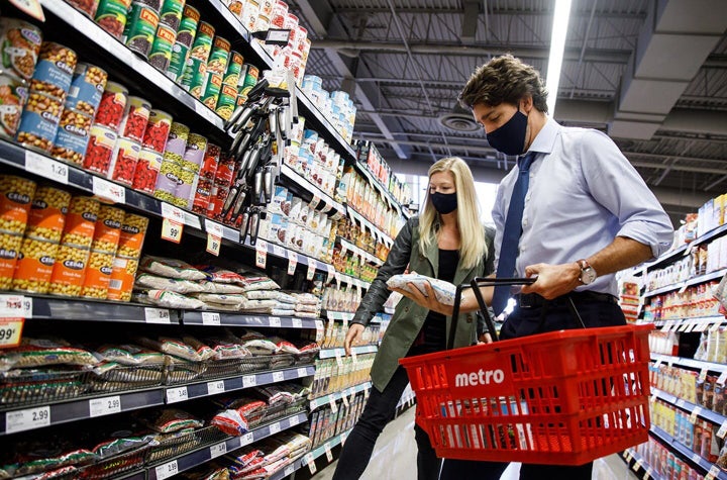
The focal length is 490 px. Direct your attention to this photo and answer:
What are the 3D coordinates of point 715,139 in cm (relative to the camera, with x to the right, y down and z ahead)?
(700, -199, 985)

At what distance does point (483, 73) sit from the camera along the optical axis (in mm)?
1564

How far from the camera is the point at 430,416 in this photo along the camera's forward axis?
1180 mm

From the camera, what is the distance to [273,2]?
2.54 meters

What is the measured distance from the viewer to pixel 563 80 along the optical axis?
9898mm

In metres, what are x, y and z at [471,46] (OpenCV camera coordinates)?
(1.75, -3.14, 8.05)

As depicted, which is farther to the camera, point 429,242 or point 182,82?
point 429,242

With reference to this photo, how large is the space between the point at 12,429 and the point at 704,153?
14387 millimetres

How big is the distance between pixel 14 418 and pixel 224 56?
5.16 feet

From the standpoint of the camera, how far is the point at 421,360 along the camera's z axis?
1183 millimetres

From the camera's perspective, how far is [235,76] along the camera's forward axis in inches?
88.4

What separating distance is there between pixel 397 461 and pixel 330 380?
0.89 m

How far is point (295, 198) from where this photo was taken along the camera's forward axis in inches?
117

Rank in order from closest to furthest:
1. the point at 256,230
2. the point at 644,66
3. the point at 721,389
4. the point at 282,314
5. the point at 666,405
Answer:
the point at 256,230 < the point at 282,314 < the point at 721,389 < the point at 666,405 < the point at 644,66

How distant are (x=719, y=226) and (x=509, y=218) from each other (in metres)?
2.94

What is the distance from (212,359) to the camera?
2.22 meters

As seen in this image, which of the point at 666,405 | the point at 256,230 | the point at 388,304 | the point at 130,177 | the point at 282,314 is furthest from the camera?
the point at 388,304

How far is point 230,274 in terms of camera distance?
2316mm

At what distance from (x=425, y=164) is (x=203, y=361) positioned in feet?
43.3

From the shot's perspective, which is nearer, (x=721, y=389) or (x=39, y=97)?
(x=39, y=97)

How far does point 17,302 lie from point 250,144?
1.07 m

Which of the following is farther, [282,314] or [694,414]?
[694,414]

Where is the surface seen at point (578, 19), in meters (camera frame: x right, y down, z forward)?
(3.42, -3.50, 7.88)
